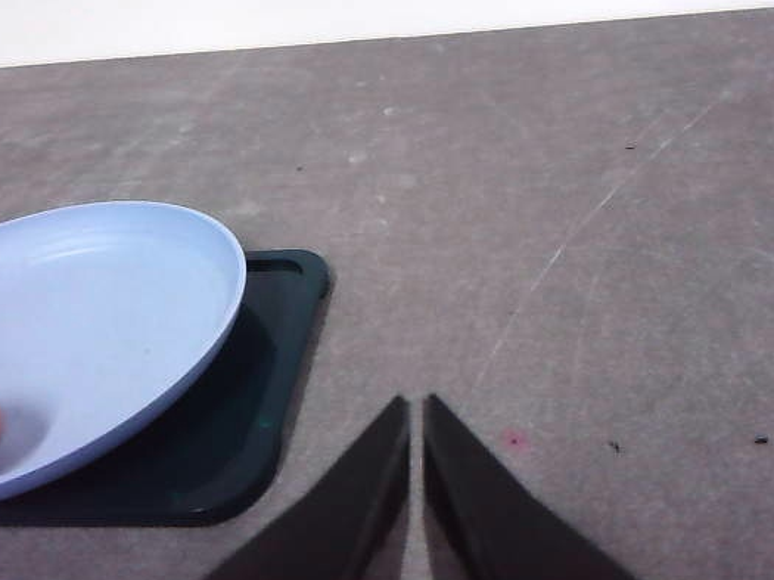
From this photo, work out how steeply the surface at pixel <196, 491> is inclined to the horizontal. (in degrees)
4°

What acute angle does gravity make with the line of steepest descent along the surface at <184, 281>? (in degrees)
74°

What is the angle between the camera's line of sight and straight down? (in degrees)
52°

